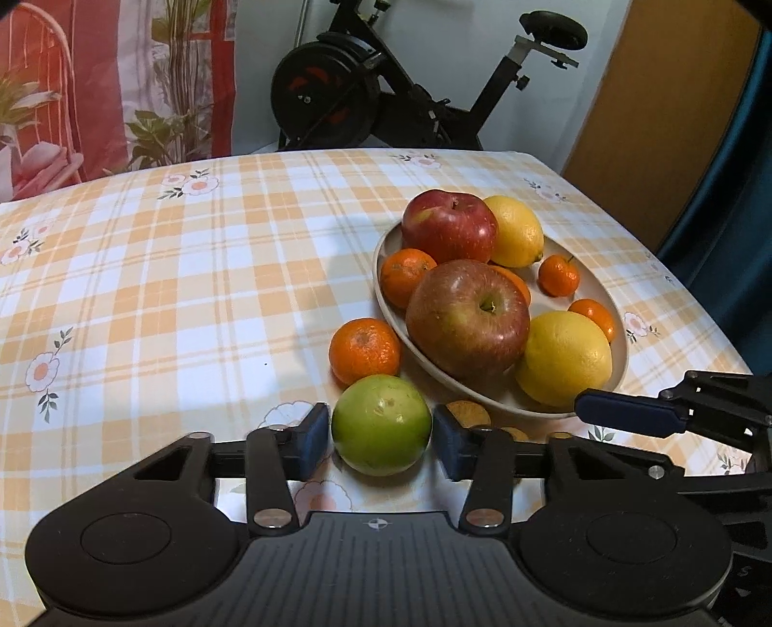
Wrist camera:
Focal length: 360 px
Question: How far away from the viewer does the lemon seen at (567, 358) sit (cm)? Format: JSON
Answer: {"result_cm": 16.9}

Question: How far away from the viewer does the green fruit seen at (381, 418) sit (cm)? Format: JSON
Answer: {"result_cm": 13.3}

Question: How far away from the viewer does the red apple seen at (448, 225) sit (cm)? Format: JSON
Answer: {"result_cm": 21.8}

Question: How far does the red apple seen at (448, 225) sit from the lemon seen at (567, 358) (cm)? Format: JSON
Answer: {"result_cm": 10.8}

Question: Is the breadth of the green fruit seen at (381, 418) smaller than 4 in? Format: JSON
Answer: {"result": true}

